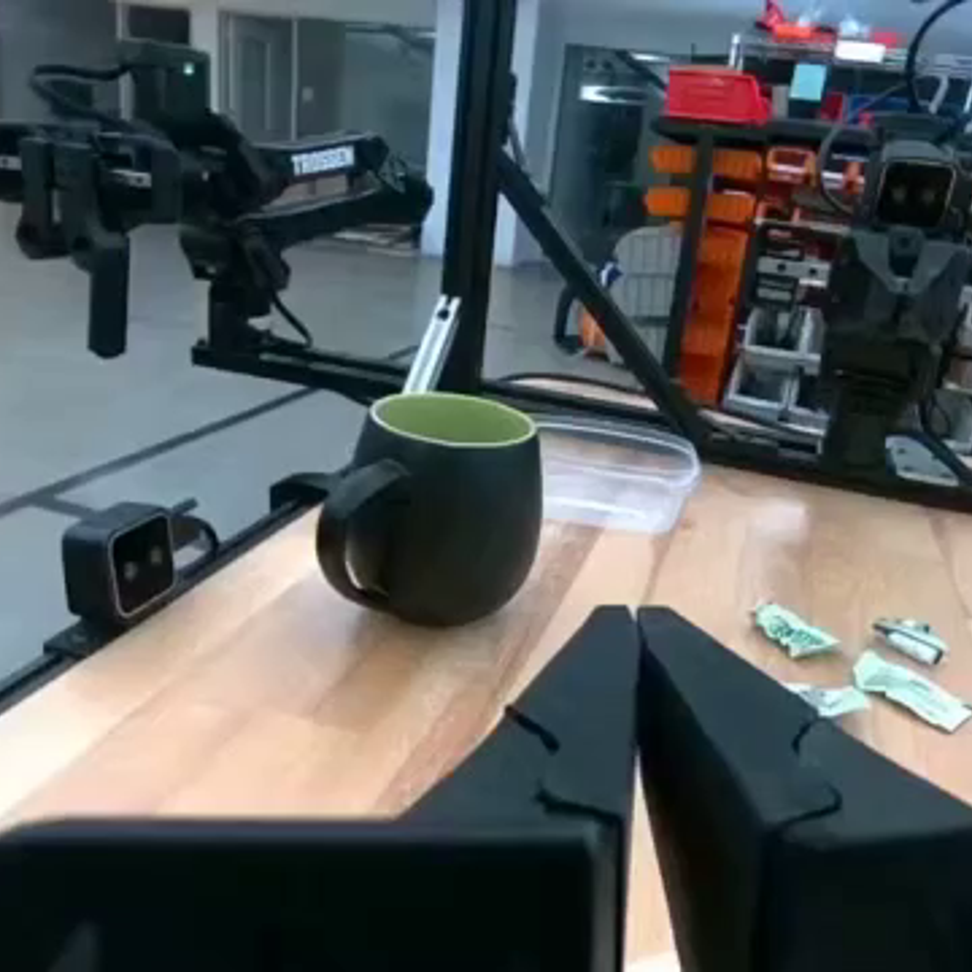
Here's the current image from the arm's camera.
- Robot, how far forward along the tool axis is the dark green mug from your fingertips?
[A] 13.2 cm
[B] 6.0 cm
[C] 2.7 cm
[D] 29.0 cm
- D
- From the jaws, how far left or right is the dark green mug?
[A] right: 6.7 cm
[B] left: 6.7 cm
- B
